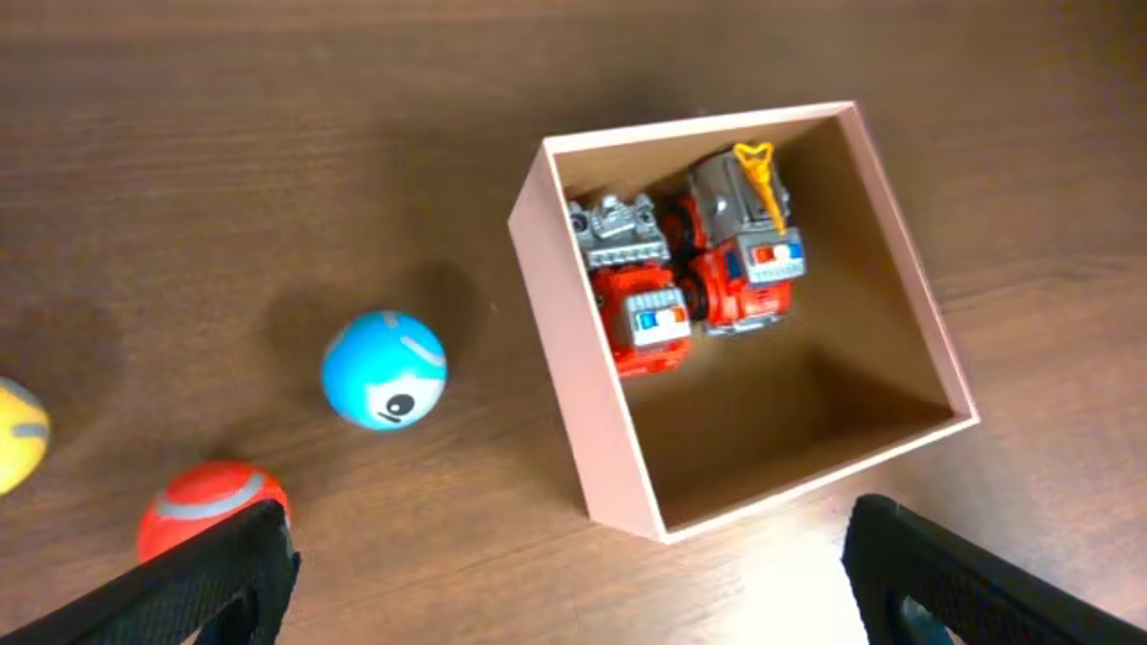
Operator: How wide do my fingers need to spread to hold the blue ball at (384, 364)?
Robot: roughly 5.7 centimeters
